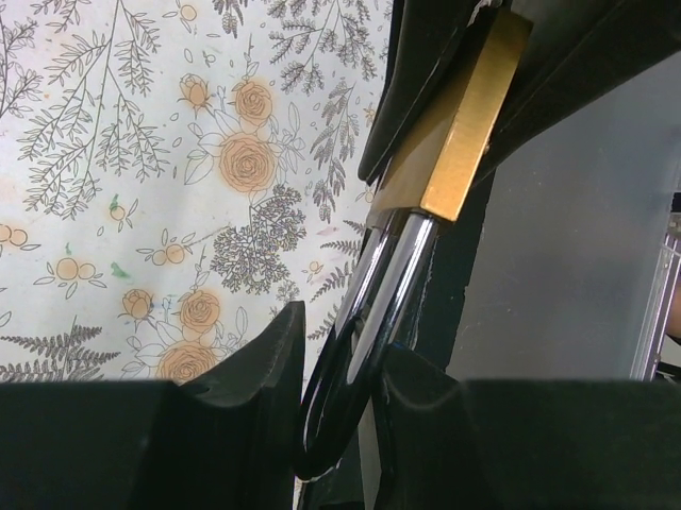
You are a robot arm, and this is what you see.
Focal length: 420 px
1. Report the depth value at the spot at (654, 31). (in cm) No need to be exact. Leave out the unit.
7
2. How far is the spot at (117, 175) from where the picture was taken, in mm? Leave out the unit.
249
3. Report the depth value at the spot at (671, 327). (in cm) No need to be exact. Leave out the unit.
67
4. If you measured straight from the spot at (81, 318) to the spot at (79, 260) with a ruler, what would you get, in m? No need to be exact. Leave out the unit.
0.03
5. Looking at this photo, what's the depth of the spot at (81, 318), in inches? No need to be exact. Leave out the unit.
10
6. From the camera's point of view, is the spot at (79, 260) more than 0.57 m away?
no
